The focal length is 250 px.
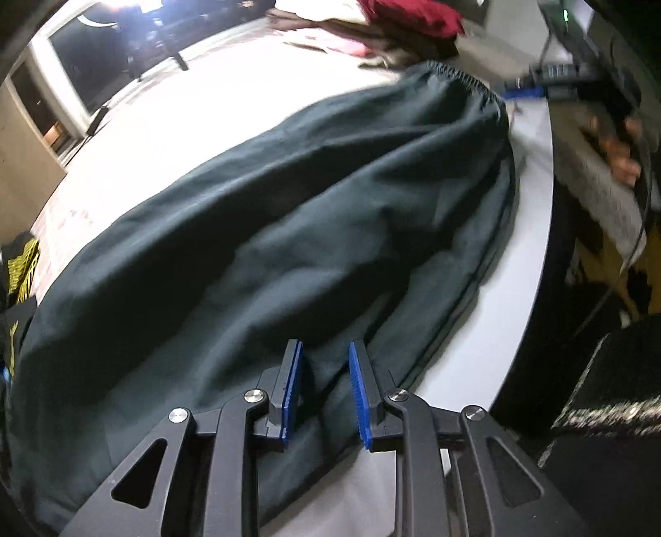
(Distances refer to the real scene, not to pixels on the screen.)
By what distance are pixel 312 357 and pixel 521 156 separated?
276 mm

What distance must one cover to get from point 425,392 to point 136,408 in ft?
0.55

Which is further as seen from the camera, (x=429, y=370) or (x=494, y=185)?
(x=494, y=185)

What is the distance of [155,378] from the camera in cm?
11.2

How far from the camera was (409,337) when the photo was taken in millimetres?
125

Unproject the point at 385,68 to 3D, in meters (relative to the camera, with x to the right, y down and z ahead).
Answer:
(0.075, -0.274, 0.245)

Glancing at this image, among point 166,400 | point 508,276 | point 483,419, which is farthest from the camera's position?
point 508,276

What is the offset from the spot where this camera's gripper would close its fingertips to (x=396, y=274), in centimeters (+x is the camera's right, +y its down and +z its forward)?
(3.8, -3.6, 0.6)

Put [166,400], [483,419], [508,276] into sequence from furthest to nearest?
[508,276] > [166,400] > [483,419]

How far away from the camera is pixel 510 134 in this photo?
0.20 m

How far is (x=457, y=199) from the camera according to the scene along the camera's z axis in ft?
0.49

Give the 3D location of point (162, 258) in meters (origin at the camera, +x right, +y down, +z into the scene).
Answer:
(-0.093, -0.010, 0.121)

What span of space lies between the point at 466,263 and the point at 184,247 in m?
0.17

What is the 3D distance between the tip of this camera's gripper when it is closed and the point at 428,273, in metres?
0.07

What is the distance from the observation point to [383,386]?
0.09 metres

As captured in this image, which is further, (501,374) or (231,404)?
(501,374)

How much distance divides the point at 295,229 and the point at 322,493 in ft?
0.48

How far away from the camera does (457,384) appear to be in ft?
0.40

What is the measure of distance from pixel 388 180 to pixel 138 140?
310 mm

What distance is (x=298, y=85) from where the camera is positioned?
229 millimetres

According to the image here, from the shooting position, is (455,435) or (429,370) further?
(429,370)

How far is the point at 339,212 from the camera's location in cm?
13.3

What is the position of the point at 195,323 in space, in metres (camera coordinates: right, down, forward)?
(-0.073, 0.025, 0.125)

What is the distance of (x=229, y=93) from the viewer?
23.3 cm

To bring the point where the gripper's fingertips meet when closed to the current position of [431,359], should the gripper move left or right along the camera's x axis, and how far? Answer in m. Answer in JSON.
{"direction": "right", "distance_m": 0.057}

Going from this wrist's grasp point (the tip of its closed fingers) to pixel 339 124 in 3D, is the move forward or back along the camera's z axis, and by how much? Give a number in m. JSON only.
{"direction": "forward", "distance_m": 0.032}

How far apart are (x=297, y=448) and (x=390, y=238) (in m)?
0.12
